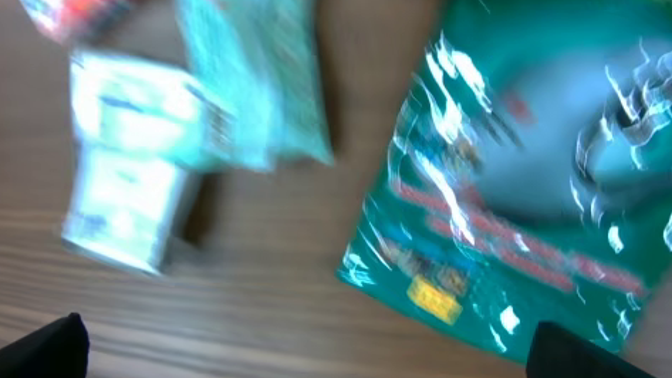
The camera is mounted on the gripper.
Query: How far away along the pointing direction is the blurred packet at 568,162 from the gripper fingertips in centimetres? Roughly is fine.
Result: The blurred packet at 568,162: 11 cm.
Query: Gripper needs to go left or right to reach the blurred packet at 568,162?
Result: Right, I think.
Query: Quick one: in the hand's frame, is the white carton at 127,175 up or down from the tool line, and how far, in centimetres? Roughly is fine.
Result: It's 4 cm down.
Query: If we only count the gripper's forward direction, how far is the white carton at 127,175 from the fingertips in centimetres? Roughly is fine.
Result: Roughly 17 cm.
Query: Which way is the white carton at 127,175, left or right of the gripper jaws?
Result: My answer: left.
